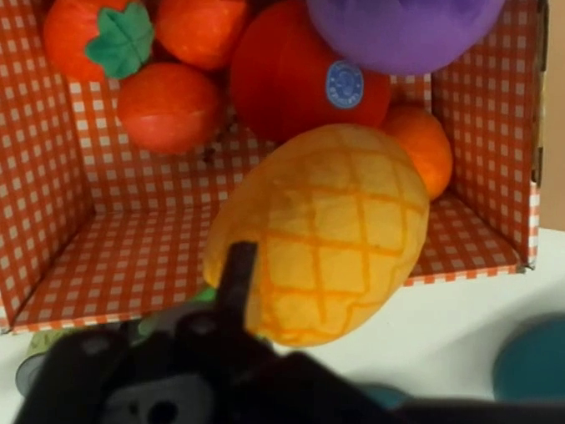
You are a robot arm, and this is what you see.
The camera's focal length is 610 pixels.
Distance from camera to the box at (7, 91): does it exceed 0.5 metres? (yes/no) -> no
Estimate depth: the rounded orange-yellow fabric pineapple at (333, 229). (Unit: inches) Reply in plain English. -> From the viewpoint of this photo, the rounded orange-yellow fabric pineapple at (333, 229) is 8.9 inches away.
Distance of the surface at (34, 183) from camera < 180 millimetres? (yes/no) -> no
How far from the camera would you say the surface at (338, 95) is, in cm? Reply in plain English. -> In camera coordinates, the surface at (338, 95) has a depth of 27.9 centimetres.
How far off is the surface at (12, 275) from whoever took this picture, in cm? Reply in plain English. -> Relative to the camera, the surface at (12, 275) sits at a depth of 30.1 centimetres.
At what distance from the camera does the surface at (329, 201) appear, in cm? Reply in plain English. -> The surface at (329, 201) is at a depth of 22.8 centimetres.
